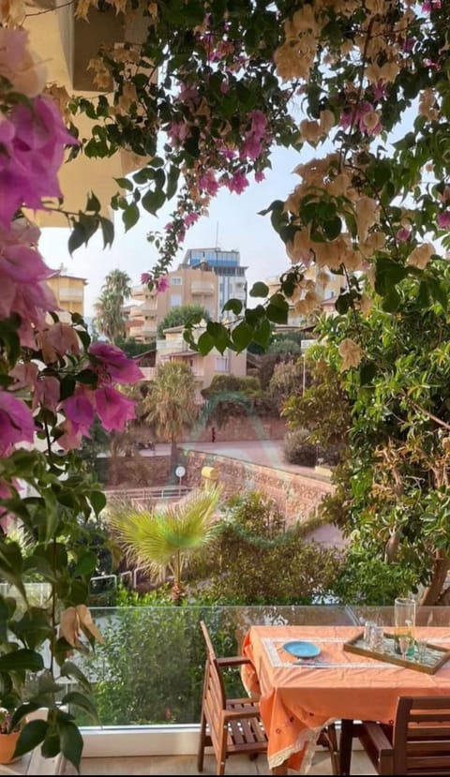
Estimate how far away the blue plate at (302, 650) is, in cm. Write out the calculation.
Endpoints: (283, 648), (320, 651)
Actual span ≈ 17.0 cm
Apparent span = √((320 − 283)² + (651 − 648)²) = 37 px
Focal length ≈ 700 px
Depth = focal length × actual span / apparent span = 700 × 17.0 / 37 = 321.6 cm
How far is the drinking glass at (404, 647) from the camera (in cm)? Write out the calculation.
Endpoints: (404, 634), (404, 658)
Actual span ≈ 10.7 cm
Apparent span = 658 − 634 = 24 px
Depth = focal length × actual span / apparent span = 700 × 10.7 / 24 = 312.1 cm
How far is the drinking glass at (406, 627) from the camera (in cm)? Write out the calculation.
Endpoints: (405, 597), (405, 656)
Actual span ≈ 26.9 cm
Apparent span = 656 − 597 = 59 px
Depth = focal length × actual span / apparent span = 700 × 26.9 / 59 = 319.2 cm
